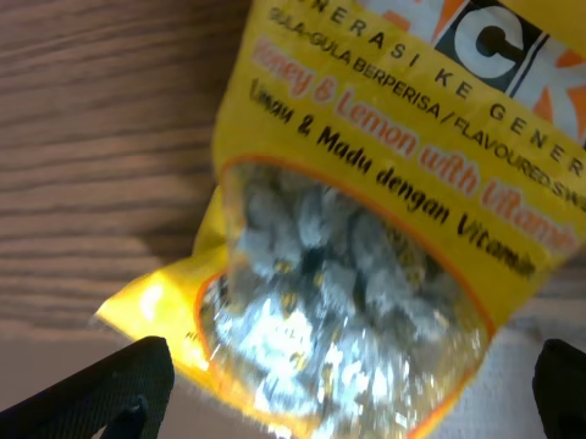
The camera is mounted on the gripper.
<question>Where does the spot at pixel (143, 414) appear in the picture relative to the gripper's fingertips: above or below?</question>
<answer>In the picture, the spot at pixel (143, 414) is below the gripper's fingertips.</answer>
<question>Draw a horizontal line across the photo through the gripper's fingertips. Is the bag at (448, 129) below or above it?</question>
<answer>The bag at (448, 129) appears above the gripper's fingertips in the photo.</answer>
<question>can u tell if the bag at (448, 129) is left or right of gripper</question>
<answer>Confirmed: right.</answer>
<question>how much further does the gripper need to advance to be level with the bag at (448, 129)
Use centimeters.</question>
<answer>Looks like 1.0 centimeters.</answer>
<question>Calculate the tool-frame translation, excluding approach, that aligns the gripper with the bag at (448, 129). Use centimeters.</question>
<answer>Shift 2.1 centimeters right and 5.3 centimeters up.</answer>
